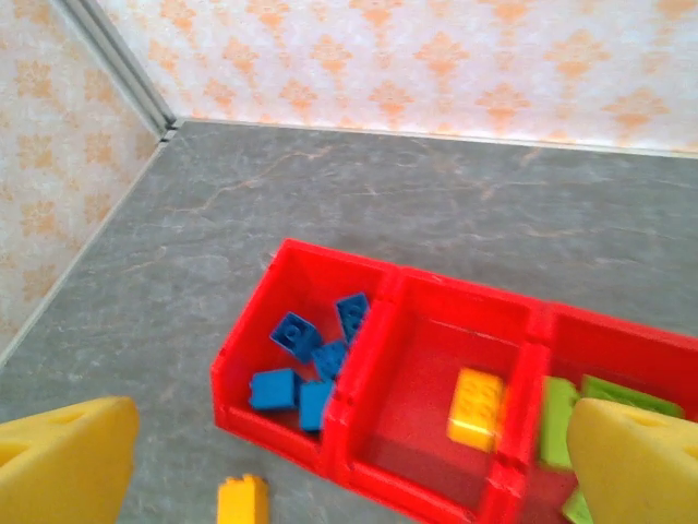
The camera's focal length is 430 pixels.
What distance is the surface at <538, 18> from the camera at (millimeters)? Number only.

424

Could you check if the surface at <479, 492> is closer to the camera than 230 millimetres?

No

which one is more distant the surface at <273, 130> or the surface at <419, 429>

surface at <273, 130>

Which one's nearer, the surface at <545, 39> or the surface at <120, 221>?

surface at <545, 39>

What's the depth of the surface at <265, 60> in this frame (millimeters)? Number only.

585

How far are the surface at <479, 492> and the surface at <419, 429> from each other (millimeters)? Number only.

66

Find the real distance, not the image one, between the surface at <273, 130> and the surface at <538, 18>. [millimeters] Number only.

383

